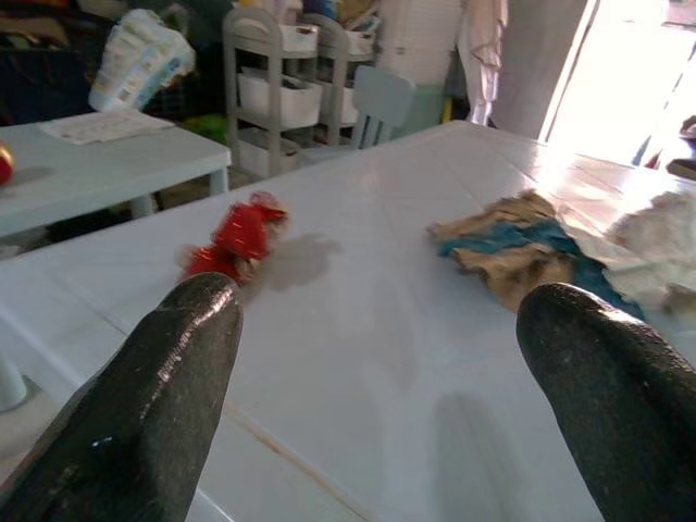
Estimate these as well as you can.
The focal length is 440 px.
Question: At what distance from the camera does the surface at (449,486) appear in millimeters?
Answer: 179 mm.

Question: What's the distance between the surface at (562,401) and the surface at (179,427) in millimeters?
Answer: 69 mm.

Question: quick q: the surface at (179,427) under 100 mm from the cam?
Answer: Yes.

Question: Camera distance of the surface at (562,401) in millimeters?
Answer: 85 mm.

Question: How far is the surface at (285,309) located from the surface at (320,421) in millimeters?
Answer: 82 mm.

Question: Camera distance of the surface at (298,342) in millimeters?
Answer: 243 mm.

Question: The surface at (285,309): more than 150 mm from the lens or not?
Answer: Yes.

